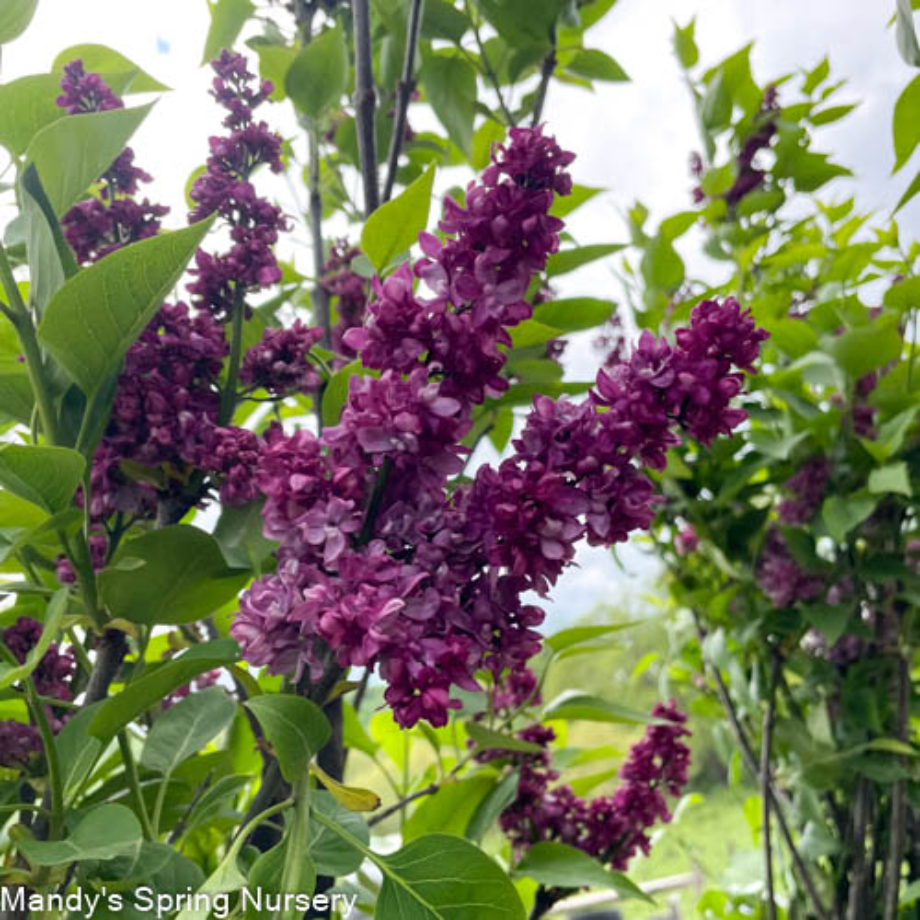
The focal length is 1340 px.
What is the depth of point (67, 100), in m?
0.536
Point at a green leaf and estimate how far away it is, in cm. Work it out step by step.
Position in the image: (113, 304)
Endpoints: (61, 363), (208, 219)
Size in the image = √((208 - 61)² + (363 - 219)²) = 206 px
Physical size ≈ 6.9 cm
Depth = focal length · physical size / size in the image = 1340 · 6.9 / 206 = 44.9 cm
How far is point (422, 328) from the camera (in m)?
0.416
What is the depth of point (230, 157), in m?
0.549
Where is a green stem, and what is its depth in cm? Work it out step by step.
Position in the image: (50, 762)
Endpoints: (30, 678), (59, 836)
Size in the image = √((59 - 30)² + (836 - 678)²) = 161 px
Physical size ≈ 5.7 cm
Depth = focal length · physical size / size in the image = 1340 · 5.7 / 161 = 47.4 cm
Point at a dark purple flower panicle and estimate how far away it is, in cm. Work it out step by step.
Position in the image: (409, 449)
Endpoints: (321, 670), (569, 157)
Size in the image = √((569 - 321)² + (670 - 157)²) = 570 px
Physical size ≈ 17.8 cm
Depth = focal length · physical size / size in the image = 1340 · 17.8 / 570 = 41.8 cm
